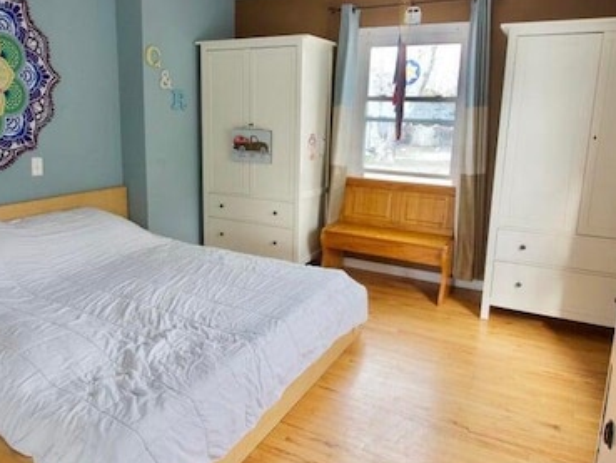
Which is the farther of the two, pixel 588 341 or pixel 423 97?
pixel 423 97

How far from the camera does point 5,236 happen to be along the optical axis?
2.68m

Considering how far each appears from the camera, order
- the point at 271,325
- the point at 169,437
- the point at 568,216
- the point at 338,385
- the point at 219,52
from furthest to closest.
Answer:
the point at 219,52, the point at 568,216, the point at 338,385, the point at 271,325, the point at 169,437

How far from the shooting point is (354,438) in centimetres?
227

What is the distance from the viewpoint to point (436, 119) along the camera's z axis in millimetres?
4156

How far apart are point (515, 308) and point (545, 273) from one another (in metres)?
0.32

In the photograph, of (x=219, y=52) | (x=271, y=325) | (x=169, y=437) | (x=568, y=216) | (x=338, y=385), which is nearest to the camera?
(x=169, y=437)

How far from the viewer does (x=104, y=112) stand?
143 inches

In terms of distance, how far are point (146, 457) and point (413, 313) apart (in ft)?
8.37

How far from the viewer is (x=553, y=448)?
2.27 metres

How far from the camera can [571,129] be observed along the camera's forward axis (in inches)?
126

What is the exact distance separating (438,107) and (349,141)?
77cm

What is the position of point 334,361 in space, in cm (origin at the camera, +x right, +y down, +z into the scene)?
(15, 76, 292)

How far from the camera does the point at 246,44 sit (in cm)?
398

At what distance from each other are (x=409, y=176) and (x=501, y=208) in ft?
3.38

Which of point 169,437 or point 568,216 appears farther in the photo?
point 568,216

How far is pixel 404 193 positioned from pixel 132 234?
2234mm

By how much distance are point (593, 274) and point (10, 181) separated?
12.4 ft

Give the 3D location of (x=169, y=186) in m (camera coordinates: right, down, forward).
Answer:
(-1.15, -0.37, 4.05)

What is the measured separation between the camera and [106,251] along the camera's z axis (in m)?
3.03

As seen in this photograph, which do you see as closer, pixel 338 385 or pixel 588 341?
pixel 338 385

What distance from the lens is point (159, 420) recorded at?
1542 millimetres

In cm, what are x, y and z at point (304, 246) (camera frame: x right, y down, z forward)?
(-4, 13, 430)
